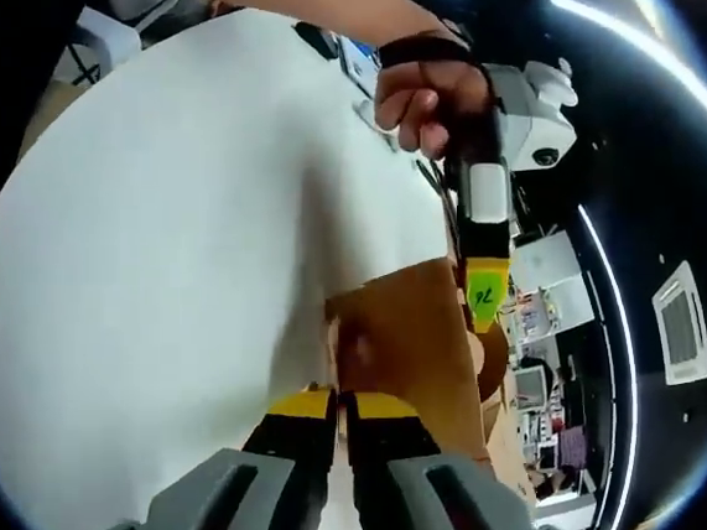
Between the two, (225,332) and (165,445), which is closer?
(165,445)

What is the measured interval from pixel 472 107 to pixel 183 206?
0.161m

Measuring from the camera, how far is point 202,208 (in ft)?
0.365

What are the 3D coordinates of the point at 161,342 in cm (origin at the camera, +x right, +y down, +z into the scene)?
(-7.4, 3.0, 7.8)

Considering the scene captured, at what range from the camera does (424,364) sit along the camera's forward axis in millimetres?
117

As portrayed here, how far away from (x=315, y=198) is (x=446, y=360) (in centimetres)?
14.4

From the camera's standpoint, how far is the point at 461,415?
10.2 centimetres

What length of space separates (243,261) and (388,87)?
0.142 m

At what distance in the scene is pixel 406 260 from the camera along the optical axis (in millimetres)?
301

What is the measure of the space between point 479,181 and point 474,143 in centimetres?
2.4

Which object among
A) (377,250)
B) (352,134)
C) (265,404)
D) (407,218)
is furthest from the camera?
(407,218)

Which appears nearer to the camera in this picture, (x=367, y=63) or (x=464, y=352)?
(x=464, y=352)

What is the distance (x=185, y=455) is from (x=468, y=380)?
0.127 metres

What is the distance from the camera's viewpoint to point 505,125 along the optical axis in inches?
4.54

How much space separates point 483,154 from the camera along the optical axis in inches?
4.46

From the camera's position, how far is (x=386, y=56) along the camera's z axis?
0.138 meters

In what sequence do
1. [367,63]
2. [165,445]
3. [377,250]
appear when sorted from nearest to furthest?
[165,445]
[377,250]
[367,63]

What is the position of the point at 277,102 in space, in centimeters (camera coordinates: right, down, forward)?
(-6.5, -14.5, 19.3)

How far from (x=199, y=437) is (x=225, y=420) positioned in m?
0.015

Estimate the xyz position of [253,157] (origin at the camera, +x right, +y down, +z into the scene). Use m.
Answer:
(-0.064, -0.070, 0.150)

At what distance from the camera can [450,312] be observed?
0.379 ft

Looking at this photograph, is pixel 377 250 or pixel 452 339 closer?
pixel 452 339

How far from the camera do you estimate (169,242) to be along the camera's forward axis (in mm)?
92
